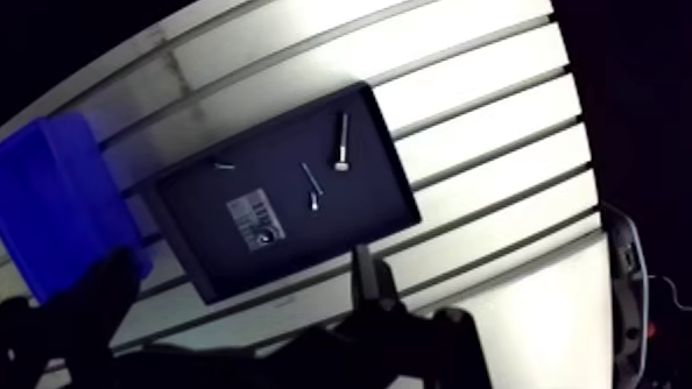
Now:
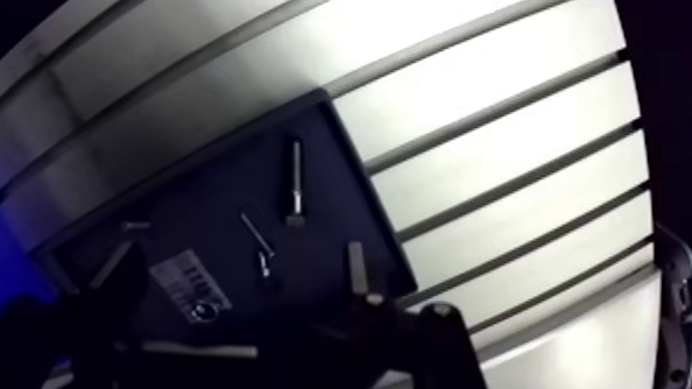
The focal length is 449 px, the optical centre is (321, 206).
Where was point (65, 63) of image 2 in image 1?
[183, 47]
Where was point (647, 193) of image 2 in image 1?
[590, 171]
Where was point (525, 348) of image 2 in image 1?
[502, 288]
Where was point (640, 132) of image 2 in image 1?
[582, 124]
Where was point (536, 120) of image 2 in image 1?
[505, 111]
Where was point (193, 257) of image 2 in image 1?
[262, 195]
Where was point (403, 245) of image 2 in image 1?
[414, 193]
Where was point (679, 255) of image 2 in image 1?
[622, 223]
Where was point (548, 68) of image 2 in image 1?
[513, 75]
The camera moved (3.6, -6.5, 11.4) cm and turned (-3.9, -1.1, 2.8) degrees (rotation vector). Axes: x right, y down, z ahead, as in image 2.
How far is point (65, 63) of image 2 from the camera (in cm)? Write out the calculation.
Same point in image 1: (183, 47)
Lens distortion: too large to triangulate
Estimated depth ≈ 22.3 cm
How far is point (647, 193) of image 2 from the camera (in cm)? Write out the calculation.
Same point in image 1: (590, 171)
Lens distortion: too large to triangulate
Estimated depth ≈ 26.5 cm
